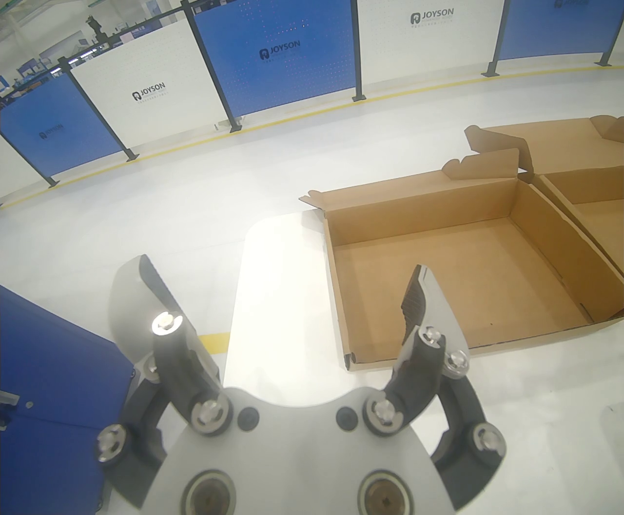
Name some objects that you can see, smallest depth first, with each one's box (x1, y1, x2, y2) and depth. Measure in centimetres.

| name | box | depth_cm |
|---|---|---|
| open cardboard box | [301, 149, 624, 370] | 32.5 |
| white partition panel | [358, 0, 504, 84] | 222.5 |
| blue partition panel | [195, 0, 355, 116] | 229.5 |
| white partition panel | [73, 20, 227, 147] | 246.3 |

